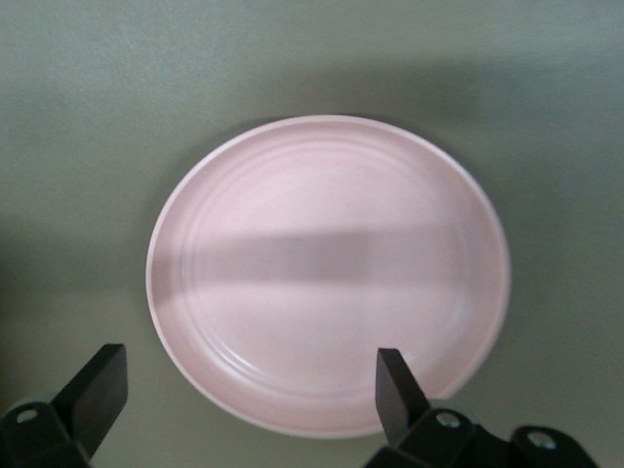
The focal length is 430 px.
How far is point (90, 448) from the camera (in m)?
0.124
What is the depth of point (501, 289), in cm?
25.0
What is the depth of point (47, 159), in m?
0.243
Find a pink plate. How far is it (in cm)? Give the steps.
Location: (325, 241)
Edge pixels: (168, 352), (486, 195)
Apparent span = sqrt((486 - 168)^2 + (352 - 195)^2) = 355 px
Physical span ≈ 20.5 cm
Distance = focal length * physical span / apparent span = 430 * 20.5 / 355 = 24.8 cm
